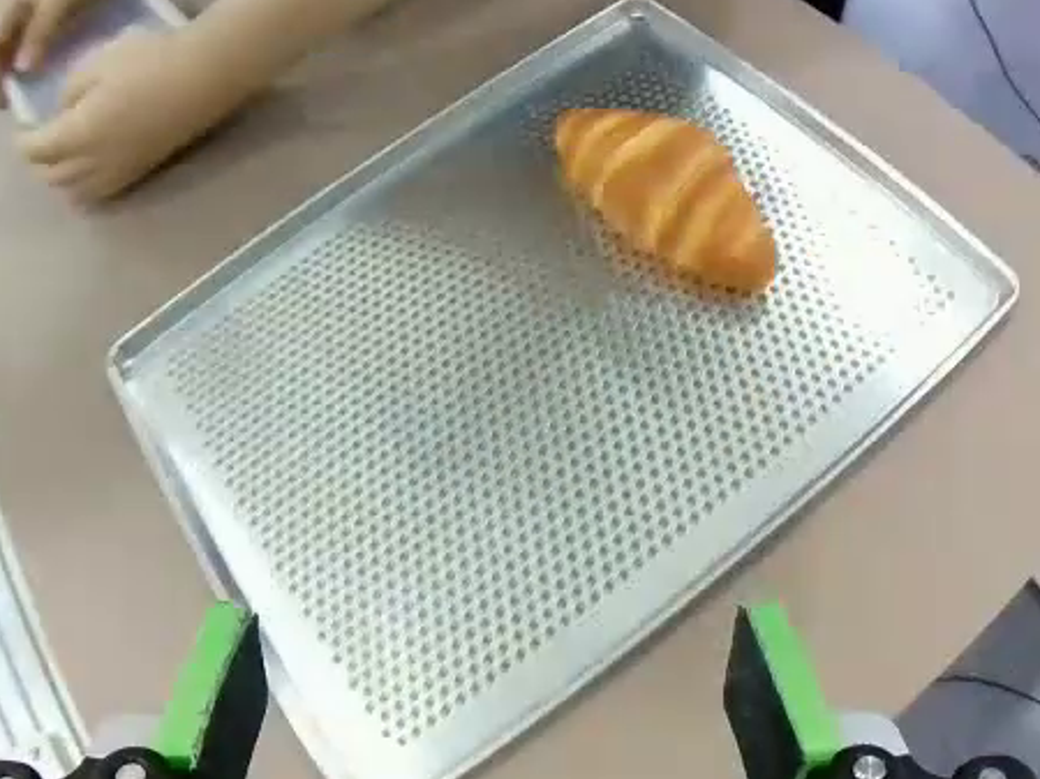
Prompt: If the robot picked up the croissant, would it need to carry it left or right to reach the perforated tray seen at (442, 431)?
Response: Left

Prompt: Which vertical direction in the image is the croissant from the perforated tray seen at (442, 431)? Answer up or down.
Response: Up

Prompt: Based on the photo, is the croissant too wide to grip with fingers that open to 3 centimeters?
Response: Yep

